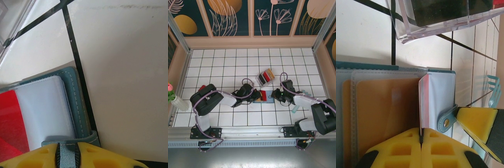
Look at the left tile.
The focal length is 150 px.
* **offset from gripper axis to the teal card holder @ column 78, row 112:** right by 0.3 inches / up by 0.8 inches
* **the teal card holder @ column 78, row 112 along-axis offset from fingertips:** 0.4 inches
